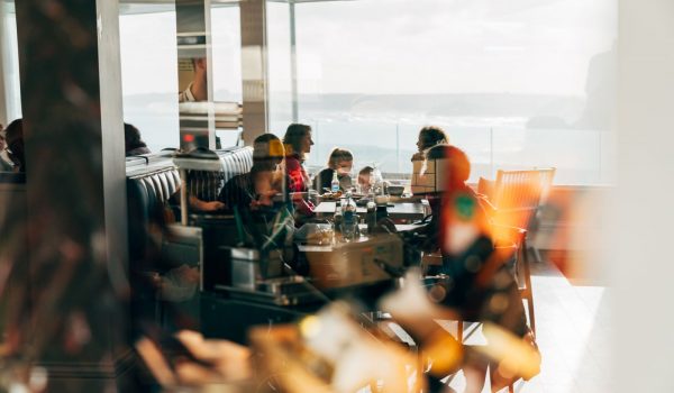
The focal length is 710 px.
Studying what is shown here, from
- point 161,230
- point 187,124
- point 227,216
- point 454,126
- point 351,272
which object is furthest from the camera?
point 454,126

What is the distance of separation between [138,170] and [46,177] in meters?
0.95

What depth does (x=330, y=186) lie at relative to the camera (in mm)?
5848

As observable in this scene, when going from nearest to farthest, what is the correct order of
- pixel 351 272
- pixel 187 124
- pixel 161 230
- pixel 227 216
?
pixel 351 272, pixel 227 216, pixel 161 230, pixel 187 124

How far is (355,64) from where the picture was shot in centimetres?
977

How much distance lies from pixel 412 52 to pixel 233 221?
6496mm

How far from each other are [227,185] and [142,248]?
2.17ft

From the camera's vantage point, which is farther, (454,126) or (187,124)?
(454,126)

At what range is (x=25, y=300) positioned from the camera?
3.57 metres

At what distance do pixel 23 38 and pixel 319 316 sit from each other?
1.90m

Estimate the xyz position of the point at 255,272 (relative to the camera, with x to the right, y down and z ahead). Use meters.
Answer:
(-0.30, 0.28, 2.66)

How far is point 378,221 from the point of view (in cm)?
362

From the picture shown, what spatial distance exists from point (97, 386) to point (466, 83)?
22.0 ft

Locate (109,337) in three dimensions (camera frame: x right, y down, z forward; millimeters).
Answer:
(-1091, 676, 3412)

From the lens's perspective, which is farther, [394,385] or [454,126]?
[454,126]

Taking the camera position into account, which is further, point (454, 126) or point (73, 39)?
point (454, 126)

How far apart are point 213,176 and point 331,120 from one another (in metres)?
4.69

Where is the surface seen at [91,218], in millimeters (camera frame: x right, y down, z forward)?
(-1162, 104, 3369)

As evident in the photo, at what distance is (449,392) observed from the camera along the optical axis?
358cm

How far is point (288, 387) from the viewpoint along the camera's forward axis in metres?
3.46

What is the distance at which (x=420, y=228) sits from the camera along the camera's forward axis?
3.62 m

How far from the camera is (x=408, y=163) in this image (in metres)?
8.90

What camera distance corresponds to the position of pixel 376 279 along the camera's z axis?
108 inches
